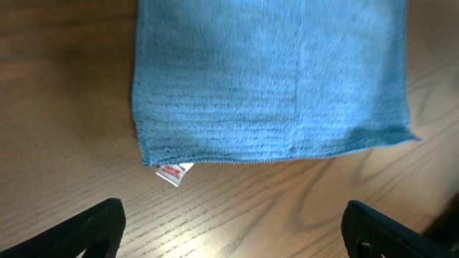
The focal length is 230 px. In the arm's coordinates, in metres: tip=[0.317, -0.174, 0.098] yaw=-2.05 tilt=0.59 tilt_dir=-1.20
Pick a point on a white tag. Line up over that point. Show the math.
White tag: at (173, 172)
Going straight down, the gripper lands at: (179, 167)
Gap right in the picture ≈ -0.005 m
Gap up in the picture ≈ -0.004 m
Picture right, in the arm's axes = (cos(yaw), sin(yaw)) = (cos(-2.05), sin(-2.05)) = (-0.461, -0.887)
Picture up, in the arm's axes = (-sin(yaw), cos(yaw)) = (0.887, -0.461)
Move = gap right · picture right + gap up · picture up = -0.005 · (-0.461, -0.887) + (-0.004) · (0.887, -0.461) = (-0.001, 0.006) m
Target = tip + move = (0.317, -0.174) + (-0.001, 0.006) = (0.316, -0.168) m
Distance to move = √((-0.001)² + 0.006²) = 0.006 m
Already lined up (within 0.02 m)? 0.006 < 0.02, so yes
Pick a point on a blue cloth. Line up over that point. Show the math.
Blue cloth: at (270, 75)
Going straight down, the gripper lands at: (179, 167)
Gap right in the picture ≈ 0.084 m
Gap up in the picture ≈ 0.081 m
Picture right, in the arm's axes = (cos(yaw), sin(yaw)) = (cos(-2.05), sin(-2.05)) = (-0.461, -0.887)
Picture up, in the arm's axes = (-sin(yaw), cos(yaw)) = (0.887, -0.461)
Move = gap right · picture right + gap up · picture up = 0.084 · (-0.461, -0.887) + 0.081 · (0.887, -0.461) = (0.033, -0.112) m
Target = tip + move = (0.317, -0.174) + (0.033, -0.112) = (0.350, -0.286) m
Distance to move = √(0.033² + (-0.112)²) = 0.117 m
Already lined up (within 0.02 m)? 0.117 ≥ 0.02, so no
